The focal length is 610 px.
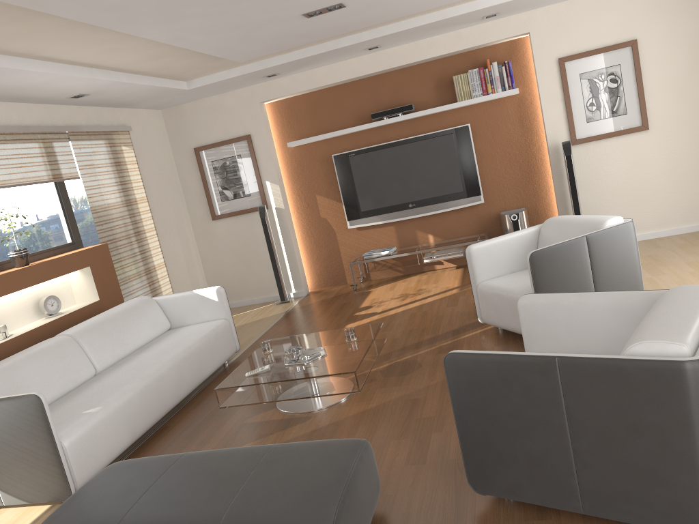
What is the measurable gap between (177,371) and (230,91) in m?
3.80

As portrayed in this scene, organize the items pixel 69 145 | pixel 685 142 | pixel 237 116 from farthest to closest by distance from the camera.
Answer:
pixel 237 116, pixel 685 142, pixel 69 145

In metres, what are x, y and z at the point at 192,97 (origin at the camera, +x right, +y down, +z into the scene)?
(-1.77, -1.85, 6.82)

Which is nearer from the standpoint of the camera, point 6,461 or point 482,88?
point 6,461

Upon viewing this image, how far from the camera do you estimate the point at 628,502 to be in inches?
80.9

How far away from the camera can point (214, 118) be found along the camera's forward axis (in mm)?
7067

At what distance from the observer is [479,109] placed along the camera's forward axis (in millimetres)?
6619

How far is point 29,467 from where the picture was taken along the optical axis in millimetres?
3188

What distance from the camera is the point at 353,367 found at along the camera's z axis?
3.50 m

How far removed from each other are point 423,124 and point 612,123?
1952mm

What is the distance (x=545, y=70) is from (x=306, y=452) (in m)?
5.06

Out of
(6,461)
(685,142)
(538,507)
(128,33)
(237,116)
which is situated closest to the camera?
(538,507)

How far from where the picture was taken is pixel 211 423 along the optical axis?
3.94 m

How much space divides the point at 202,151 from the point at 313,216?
1.52 meters

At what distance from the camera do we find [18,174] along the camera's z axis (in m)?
4.88

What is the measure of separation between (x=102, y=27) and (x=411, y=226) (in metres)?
4.12

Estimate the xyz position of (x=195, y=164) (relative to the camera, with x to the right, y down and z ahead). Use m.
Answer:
(-1.84, -1.16, 7.24)

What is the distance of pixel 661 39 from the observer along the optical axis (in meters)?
5.87

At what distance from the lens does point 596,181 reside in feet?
20.6

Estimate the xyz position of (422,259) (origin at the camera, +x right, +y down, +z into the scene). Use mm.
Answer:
(838, -27, 6910)

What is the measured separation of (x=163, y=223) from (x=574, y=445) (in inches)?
222

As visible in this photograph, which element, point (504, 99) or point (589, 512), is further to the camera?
point (504, 99)

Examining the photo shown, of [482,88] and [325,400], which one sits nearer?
[325,400]
